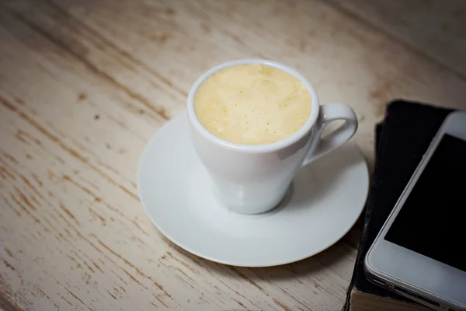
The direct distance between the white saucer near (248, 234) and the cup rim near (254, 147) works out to 6.0 centimetres.
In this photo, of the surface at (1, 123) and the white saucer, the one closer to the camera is the white saucer.
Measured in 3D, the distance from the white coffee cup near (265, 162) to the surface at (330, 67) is 17.9 centimetres.
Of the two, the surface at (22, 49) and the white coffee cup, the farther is the surface at (22, 49).
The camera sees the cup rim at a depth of 39.9 centimetres.
